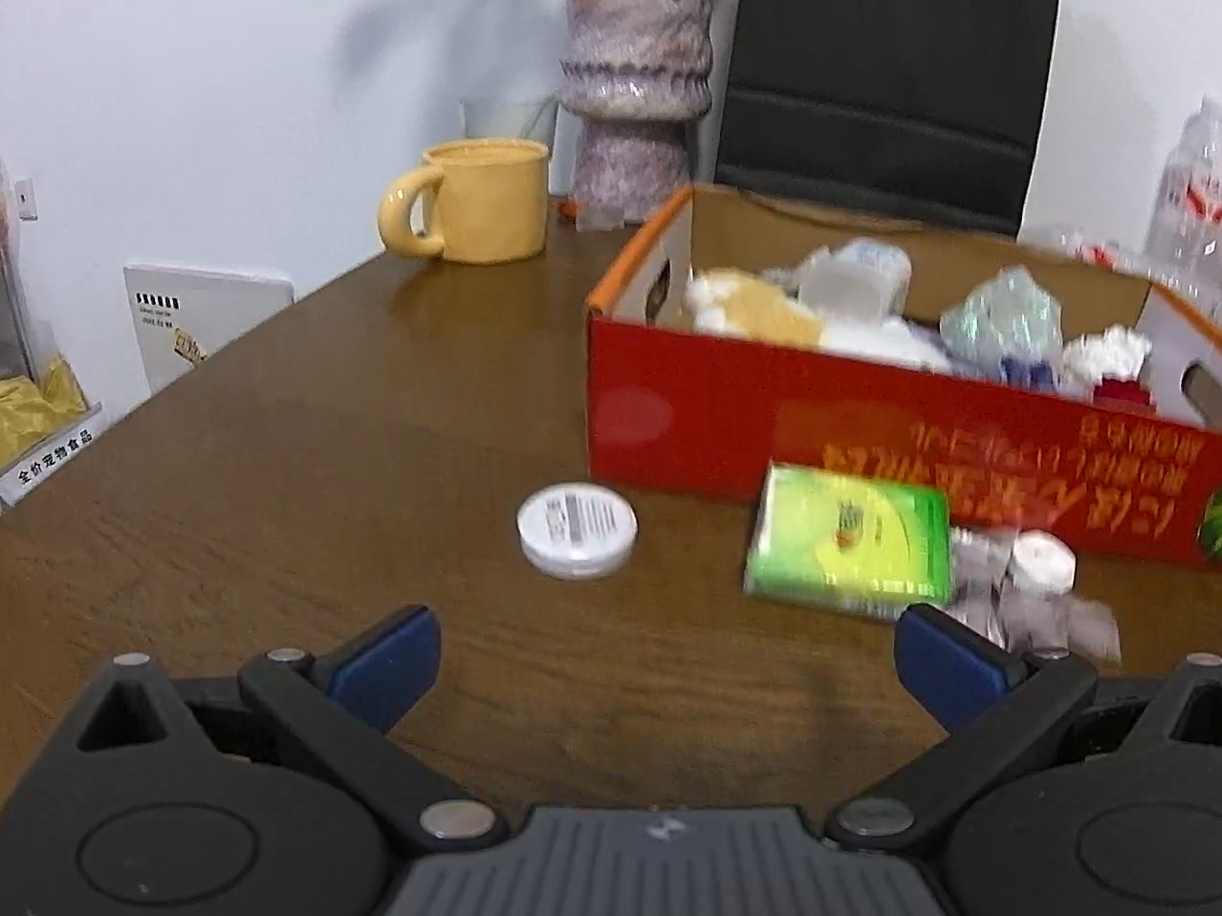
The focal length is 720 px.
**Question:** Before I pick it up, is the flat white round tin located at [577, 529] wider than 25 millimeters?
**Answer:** Yes.

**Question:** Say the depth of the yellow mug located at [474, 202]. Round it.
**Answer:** Roughly 47 centimeters.

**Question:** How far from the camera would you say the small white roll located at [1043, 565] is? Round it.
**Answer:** Roughly 24 centimeters.

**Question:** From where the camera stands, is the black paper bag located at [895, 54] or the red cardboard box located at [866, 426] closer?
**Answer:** The red cardboard box.

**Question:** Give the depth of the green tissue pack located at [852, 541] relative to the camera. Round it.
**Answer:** Roughly 23 centimeters.

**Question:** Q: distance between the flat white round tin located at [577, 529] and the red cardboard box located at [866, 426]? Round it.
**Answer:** Roughly 11 centimeters.

